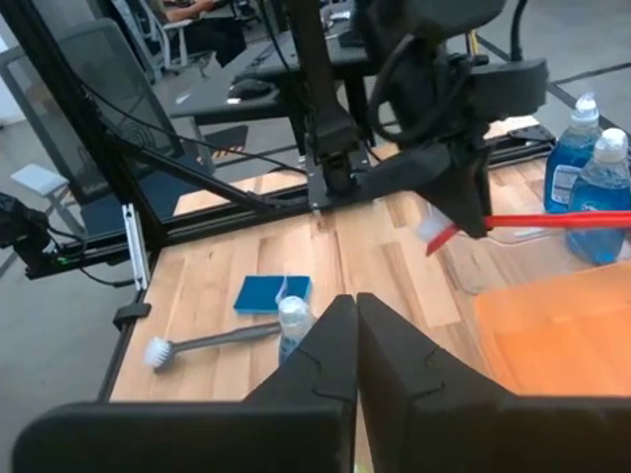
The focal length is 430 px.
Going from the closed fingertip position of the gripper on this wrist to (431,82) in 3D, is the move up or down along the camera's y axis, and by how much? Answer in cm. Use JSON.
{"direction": "up", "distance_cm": 13.4}

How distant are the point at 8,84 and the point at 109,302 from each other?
3.410 feet

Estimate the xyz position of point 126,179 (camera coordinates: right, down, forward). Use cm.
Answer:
(-31.8, -9.6, 71.9)

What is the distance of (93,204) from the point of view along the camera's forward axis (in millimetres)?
1790

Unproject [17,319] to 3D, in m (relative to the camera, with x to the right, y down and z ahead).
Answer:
(-1.520, 0.426, 2.156)

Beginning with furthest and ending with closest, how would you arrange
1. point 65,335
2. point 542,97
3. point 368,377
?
point 65,335
point 542,97
point 368,377

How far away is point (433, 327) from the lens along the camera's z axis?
1.731 ft

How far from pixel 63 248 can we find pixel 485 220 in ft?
2.694

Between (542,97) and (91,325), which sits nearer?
(542,97)

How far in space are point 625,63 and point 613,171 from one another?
3.025 metres

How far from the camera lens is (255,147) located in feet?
9.914

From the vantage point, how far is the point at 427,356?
0.233 feet

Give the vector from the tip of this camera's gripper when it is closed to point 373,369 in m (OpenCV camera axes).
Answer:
(0.001, 0.006, -0.027)

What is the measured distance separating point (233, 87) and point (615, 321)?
1.054 meters

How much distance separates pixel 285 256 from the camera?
2.305 feet

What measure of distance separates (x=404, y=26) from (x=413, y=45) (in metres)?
0.023

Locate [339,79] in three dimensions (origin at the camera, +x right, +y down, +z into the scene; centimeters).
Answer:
(5.7, -36.8, 100.1)

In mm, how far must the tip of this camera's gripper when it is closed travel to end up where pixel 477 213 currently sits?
270

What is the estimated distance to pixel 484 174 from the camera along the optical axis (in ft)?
1.169

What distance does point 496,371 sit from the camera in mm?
451

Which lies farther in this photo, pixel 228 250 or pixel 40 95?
pixel 40 95

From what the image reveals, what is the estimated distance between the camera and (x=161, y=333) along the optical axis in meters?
0.636

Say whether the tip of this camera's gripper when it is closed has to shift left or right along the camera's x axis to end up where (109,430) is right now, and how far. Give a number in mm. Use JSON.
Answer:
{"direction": "left", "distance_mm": 27}

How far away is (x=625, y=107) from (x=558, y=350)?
8.331 ft

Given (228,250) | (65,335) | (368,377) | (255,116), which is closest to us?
(368,377)

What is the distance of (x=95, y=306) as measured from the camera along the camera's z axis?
208.4 cm

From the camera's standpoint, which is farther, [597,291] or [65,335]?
[65,335]
